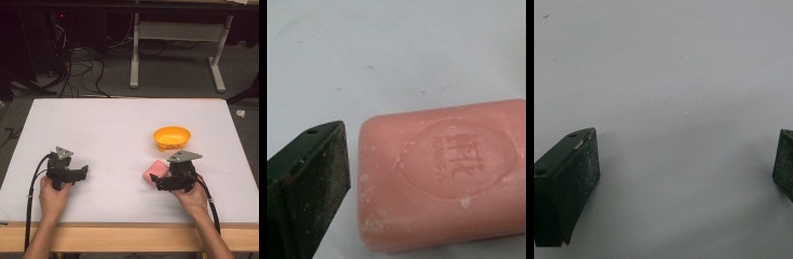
What's the distance from my viewpoint to the pink soap bar at (459, 172) (cm)?
11.2 centimeters
How far off is the white table at (324, 49) from whoever took this picture (cm)?
20.1 centimeters
Hey, which is nearer the camera, the spot at (370, 58) or the spot at (421, 174)?
the spot at (421, 174)
